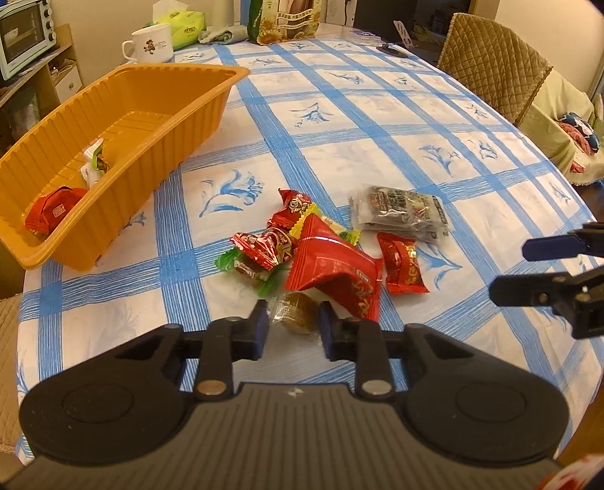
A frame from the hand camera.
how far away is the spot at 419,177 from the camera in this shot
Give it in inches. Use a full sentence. The z-distance from the camera to the spot at 419,177 is 10.5 inches.
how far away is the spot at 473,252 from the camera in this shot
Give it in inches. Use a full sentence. The z-distance from the camera to the spot at 473,252 is 8.4 inches.
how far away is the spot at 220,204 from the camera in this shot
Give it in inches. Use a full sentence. The z-distance from the camera to the spot at 220,204 is 8.9 inches.
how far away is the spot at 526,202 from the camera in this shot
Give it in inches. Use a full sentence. The z-distance from the camera to the spot at 526,202 is 10.6 inches.
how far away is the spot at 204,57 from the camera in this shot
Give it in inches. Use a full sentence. The z-distance from the camera to the spot at 204,57 is 18.1 inches.
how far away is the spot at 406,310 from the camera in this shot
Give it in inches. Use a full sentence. The z-distance from the camera to the spot at 406,310 is 7.1 inches.
